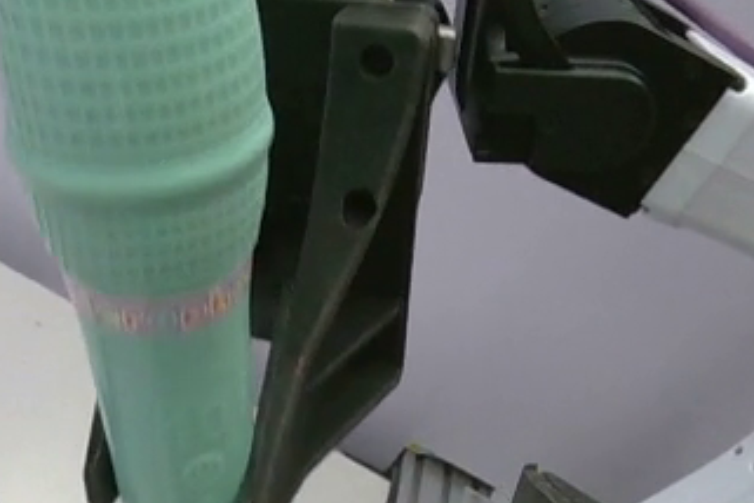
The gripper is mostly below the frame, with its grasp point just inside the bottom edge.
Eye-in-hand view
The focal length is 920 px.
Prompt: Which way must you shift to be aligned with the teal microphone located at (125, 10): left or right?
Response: left

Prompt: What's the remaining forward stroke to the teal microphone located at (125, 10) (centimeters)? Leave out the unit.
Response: 4.2

